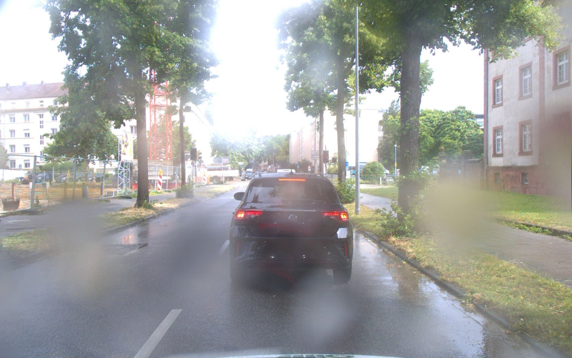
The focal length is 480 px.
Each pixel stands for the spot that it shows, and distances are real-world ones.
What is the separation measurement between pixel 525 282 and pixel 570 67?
2299cm

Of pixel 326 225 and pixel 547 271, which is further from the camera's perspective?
pixel 547 271

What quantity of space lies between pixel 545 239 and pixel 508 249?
5.12 feet

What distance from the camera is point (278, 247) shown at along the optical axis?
20.4 ft

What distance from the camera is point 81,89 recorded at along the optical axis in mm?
19127

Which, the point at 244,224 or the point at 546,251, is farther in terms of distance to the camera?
the point at 546,251

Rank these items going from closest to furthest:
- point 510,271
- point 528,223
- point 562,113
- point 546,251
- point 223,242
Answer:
point 223,242, point 510,271, point 546,251, point 528,223, point 562,113

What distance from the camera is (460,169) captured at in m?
40.7

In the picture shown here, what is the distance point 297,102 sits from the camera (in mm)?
37818

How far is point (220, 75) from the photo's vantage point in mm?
25171

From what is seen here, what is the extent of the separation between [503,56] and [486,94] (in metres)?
23.5

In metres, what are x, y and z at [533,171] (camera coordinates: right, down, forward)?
(14.57, -0.25, 28.90)

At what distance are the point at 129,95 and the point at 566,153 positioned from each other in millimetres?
22204

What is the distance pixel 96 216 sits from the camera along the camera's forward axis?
16170mm

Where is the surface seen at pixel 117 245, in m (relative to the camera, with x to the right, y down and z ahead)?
(-3.92, 1.49, 10.90)

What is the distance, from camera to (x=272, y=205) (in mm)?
6433

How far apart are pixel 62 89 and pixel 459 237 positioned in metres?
15.7

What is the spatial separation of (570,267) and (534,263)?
0.55 m

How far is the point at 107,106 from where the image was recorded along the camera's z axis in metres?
17.2

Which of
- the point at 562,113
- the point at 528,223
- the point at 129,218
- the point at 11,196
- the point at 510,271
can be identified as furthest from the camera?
the point at 562,113

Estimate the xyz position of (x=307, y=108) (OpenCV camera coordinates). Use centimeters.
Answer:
(121, -463, 3441)

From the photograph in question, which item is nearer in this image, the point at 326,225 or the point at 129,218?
the point at 326,225

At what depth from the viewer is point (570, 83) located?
25.2 m
